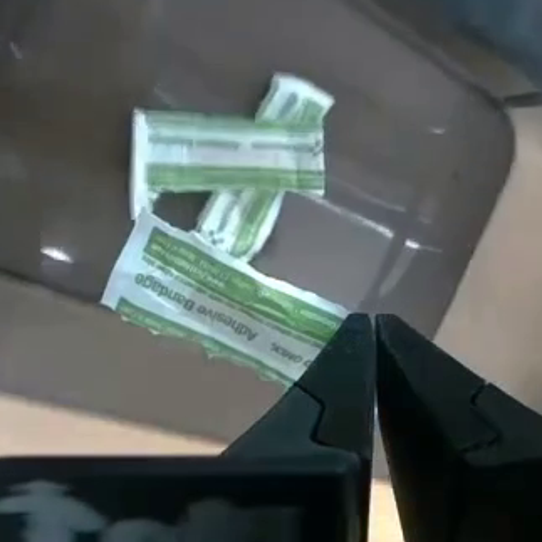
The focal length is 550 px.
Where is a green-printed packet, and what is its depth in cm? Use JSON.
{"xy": [188, 292], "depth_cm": 17.0}
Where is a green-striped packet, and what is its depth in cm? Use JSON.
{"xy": [237, 222], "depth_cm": 16.8}
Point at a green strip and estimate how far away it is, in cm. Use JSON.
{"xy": [225, 281], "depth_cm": 17.3}
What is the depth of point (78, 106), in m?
0.15
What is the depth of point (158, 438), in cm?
18.0
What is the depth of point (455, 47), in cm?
19.2
